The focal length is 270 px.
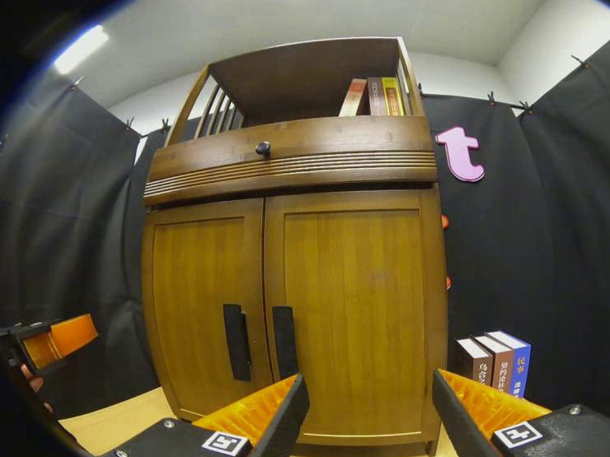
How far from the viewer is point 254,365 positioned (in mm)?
395

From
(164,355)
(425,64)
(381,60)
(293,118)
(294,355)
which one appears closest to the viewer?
(294,355)

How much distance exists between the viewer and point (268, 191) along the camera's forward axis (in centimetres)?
45.1

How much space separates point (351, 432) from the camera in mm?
330

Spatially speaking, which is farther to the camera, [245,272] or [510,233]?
[510,233]

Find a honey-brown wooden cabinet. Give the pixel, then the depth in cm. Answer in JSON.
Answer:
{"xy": [293, 312], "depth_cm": 39.4}

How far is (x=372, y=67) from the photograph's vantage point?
26.06 inches

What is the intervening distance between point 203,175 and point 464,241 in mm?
839

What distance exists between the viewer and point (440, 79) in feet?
3.75

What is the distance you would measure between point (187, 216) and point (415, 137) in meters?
0.44

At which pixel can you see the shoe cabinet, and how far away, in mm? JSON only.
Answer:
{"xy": [293, 279], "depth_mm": 405}

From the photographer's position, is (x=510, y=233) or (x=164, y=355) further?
(x=510, y=233)

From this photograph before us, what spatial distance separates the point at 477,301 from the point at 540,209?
515 millimetres

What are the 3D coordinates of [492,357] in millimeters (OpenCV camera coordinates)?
(324, 260, 324)

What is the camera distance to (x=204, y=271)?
1.461 ft

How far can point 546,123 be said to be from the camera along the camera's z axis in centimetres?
72.6

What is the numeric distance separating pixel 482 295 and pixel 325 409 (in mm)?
717

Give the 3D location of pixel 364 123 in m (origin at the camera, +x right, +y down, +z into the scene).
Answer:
(0.098, -0.218, 0.432)

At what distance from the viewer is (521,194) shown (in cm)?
77.6
